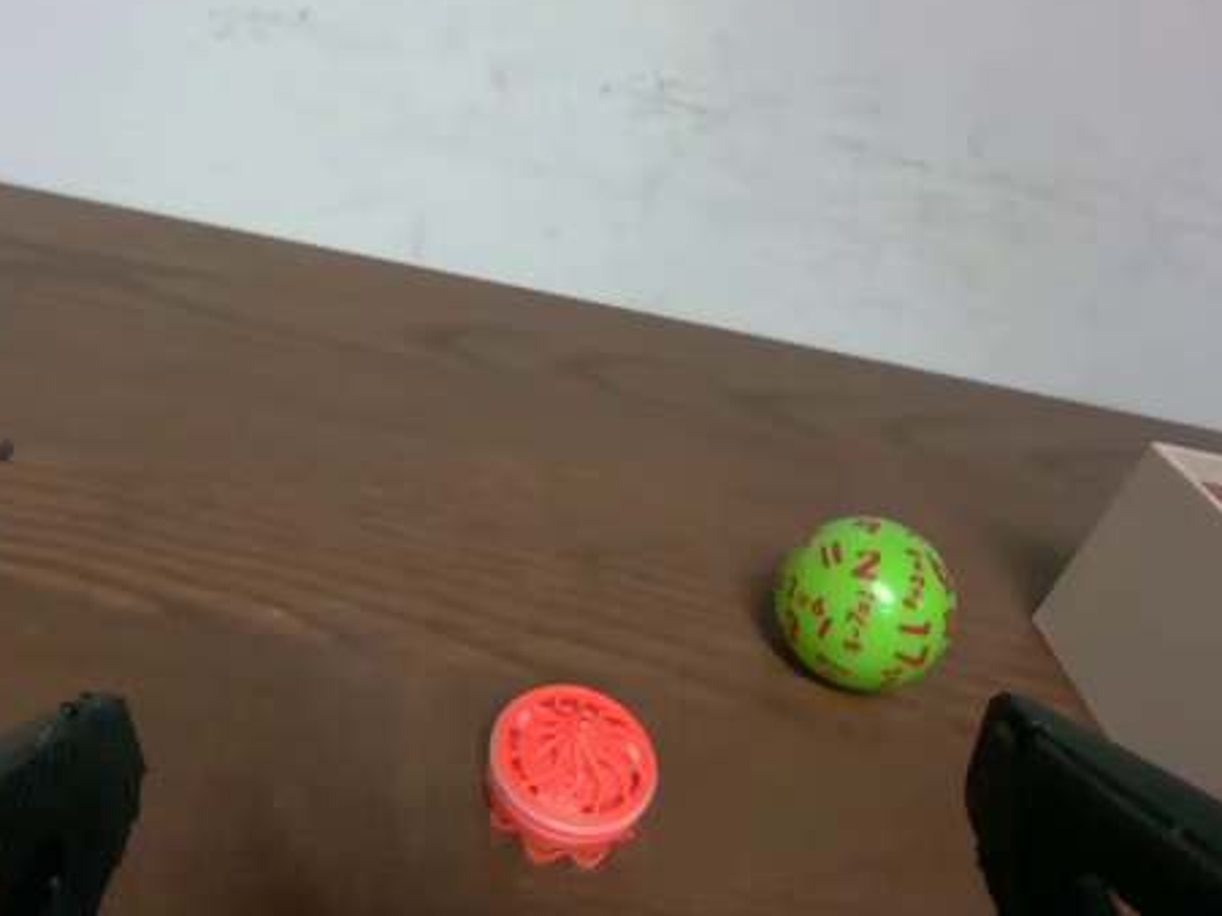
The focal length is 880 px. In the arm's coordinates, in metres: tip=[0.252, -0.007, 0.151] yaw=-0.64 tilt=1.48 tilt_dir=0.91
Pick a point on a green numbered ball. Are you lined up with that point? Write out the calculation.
Green numbered ball: pixel (868, 589)
Going straight down, the gripper lands: below the picture
Error right in the picture ~ 0.144 m
Error up in the picture ~ 0.176 m
Picture right, in the arm's axes = (cos(yaw), sin(yaw)) = (cos(-0.64), sin(-0.64)) = (0.802, -0.597)
Picture up, in the arm's axes = (-sin(yaw), cos(yaw)) = (0.597, 0.802)
Move = error right * picture right + error up * picture up = 0.144 * (0.802, -0.597) + 0.176 * (0.597, 0.802) = (0.221, 0.055) m
Goal = tip + move = (0.252, -0.007) + (0.221, 0.055) = (0.473, 0.048) m
Length of the move = sqrt(0.221**2 + 0.055**2) = 0.228 m
Lined up (within 0.02 m)? 0.228 >= 0.02, so no
